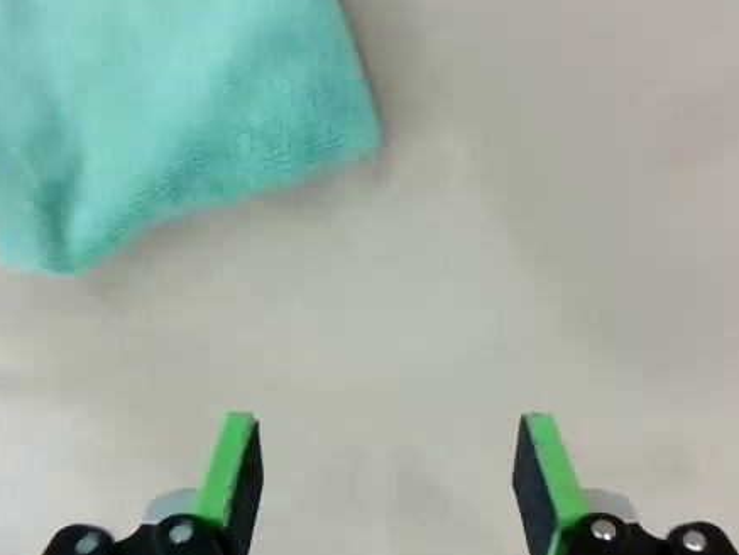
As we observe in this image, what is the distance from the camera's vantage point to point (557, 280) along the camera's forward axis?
0.232 m

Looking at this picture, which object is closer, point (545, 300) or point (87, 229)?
point (87, 229)

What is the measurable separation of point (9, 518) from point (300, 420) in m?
0.290

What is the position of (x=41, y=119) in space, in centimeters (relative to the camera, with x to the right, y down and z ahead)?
(-13.2, -6.3, 21.7)

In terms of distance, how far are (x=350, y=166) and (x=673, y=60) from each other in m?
0.127

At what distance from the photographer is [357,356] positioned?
0.868 feet

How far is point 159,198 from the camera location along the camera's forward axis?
0.705ft

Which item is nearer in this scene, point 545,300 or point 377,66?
point 377,66

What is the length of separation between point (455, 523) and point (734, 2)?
264 millimetres

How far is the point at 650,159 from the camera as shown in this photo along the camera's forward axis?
8.14 inches

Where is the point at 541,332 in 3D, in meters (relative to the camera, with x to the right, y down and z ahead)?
(0.070, 0.022, 0.243)

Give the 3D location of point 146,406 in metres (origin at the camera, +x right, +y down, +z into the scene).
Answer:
(-0.118, 0.068, 0.305)

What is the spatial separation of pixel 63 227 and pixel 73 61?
0.223 feet

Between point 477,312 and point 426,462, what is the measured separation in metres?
0.082

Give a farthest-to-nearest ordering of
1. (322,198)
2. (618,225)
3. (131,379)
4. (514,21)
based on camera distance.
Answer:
(131,379) > (322,198) > (618,225) > (514,21)

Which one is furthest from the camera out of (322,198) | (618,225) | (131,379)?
(131,379)

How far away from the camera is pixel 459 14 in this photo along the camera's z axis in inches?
7.89

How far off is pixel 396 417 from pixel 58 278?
183 millimetres

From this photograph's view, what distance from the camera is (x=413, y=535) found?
0.299 meters

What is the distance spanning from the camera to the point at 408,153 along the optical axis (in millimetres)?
225

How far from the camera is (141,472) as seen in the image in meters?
0.326

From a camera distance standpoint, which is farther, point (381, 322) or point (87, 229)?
point (381, 322)

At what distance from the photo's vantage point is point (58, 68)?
219mm
